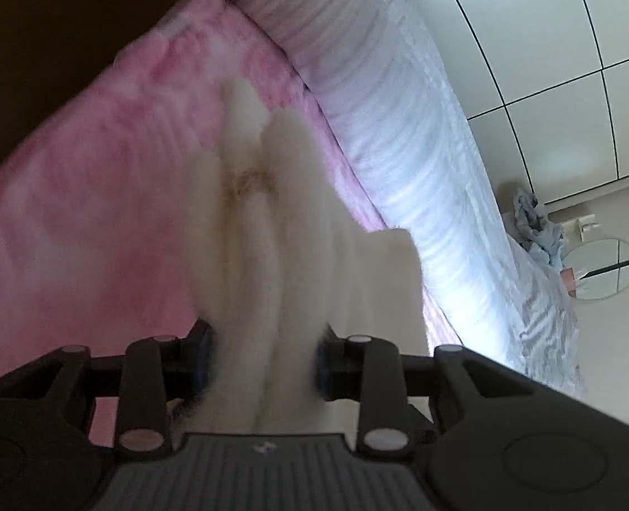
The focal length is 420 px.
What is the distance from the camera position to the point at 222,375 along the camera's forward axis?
105 millimetres

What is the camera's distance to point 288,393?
0.110 metres

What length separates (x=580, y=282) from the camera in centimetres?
218.2

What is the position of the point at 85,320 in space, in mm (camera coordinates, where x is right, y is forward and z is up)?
(-121, 199, -37)

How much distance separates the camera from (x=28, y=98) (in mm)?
748

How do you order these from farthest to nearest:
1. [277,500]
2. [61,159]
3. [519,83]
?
[519,83]
[61,159]
[277,500]

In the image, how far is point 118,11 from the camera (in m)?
0.988

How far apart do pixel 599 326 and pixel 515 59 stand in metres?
1.515

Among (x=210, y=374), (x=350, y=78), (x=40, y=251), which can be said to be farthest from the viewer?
(x=350, y=78)

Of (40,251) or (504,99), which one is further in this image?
(504,99)

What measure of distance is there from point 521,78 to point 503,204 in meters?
0.789

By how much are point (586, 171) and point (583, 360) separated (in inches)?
44.02

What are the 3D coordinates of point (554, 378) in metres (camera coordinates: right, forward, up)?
(0.879, 1.298, -0.457)

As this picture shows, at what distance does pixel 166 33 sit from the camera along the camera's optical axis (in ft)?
1.088

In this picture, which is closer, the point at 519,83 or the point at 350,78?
the point at 350,78

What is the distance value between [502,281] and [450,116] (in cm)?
55.8

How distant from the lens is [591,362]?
187.1 centimetres

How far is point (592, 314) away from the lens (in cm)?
204.5

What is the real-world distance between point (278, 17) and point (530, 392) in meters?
0.474

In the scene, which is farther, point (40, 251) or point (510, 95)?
point (510, 95)

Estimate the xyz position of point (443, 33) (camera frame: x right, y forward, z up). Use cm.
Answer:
(63.9, 171.6, 102.4)

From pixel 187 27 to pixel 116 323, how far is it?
29.6 cm

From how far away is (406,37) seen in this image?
59.6 cm
